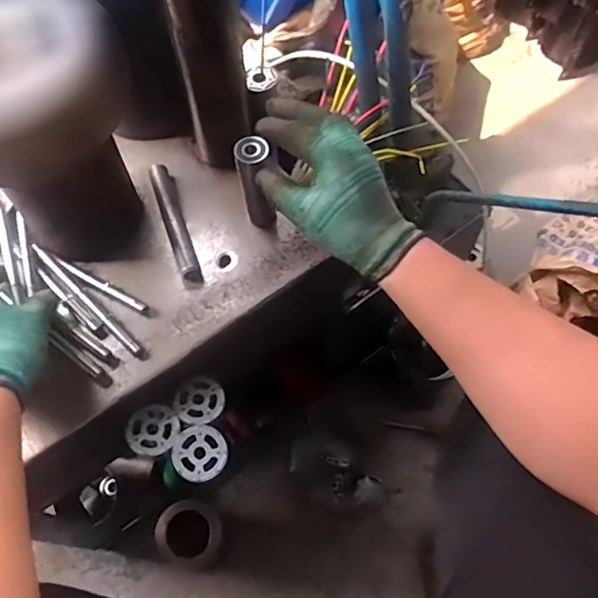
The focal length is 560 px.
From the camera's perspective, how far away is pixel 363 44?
2.023 ft

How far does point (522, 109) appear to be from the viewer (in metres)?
1.422

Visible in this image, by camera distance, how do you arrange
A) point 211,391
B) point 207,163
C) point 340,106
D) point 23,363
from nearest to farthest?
point 23,363 → point 211,391 → point 207,163 → point 340,106

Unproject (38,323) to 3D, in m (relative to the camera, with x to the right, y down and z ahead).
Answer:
(-0.219, 0.021, 0.460)

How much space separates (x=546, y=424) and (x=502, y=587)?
183 millimetres

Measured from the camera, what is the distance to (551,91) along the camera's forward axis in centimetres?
135.3

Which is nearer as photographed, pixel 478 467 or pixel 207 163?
pixel 478 467

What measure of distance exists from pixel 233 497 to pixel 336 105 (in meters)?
0.606

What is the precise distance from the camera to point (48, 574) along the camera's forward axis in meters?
0.836

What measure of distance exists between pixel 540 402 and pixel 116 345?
1.222 ft

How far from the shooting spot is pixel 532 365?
0.415 meters

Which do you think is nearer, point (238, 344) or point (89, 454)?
point (89, 454)

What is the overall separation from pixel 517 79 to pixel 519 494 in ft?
3.919

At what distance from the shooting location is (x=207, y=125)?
22.98 inches

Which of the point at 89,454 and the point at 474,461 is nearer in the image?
the point at 474,461

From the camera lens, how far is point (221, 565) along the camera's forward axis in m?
0.836

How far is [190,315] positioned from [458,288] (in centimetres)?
25.4

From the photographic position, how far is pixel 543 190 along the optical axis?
3.922ft

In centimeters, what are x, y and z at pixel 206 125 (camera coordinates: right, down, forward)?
(-9.8, -18.1, 58.5)

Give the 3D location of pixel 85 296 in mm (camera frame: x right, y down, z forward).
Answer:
(-211, -2, 543)

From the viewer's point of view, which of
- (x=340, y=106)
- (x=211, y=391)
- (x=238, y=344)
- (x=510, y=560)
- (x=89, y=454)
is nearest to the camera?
(x=510, y=560)

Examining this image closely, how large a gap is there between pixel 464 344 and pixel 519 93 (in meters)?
1.184

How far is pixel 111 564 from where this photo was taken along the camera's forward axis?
0.843 m
